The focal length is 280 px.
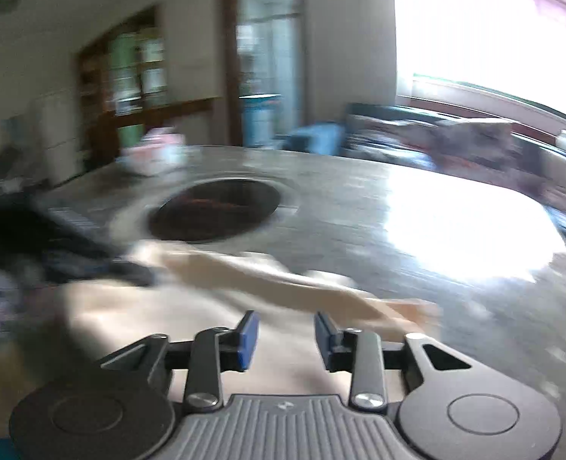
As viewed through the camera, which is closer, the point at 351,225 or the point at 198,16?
the point at 351,225

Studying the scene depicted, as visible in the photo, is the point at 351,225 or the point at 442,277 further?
the point at 351,225

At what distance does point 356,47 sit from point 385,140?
2.691ft

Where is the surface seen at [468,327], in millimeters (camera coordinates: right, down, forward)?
(172, 86, 208)

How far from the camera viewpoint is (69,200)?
563 millimetres

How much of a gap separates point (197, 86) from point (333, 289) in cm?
289.3

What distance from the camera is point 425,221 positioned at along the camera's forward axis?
1.263 feet

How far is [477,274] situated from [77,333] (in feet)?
1.384

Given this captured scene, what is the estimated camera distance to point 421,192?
1.589 feet

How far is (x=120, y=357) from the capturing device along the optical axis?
0.070m

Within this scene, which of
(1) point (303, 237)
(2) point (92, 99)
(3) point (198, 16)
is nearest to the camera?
(1) point (303, 237)

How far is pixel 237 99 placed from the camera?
8.230 feet

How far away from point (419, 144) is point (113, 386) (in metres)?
2.046

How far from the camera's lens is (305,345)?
17.5 cm

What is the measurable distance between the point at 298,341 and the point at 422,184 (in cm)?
46.6

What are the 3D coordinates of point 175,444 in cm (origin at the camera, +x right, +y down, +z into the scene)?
(-2.2, 4.2, 4.1)

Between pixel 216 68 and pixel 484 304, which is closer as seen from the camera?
pixel 484 304

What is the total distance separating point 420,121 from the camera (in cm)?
175.3

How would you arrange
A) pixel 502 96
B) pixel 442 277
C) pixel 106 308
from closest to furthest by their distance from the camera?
pixel 106 308 < pixel 442 277 < pixel 502 96

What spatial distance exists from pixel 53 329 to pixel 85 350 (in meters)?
0.090

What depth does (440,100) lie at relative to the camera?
2156 mm

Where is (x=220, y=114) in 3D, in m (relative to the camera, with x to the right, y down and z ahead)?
(-0.613, -1.145, 2.577)

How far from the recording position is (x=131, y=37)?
2804 millimetres
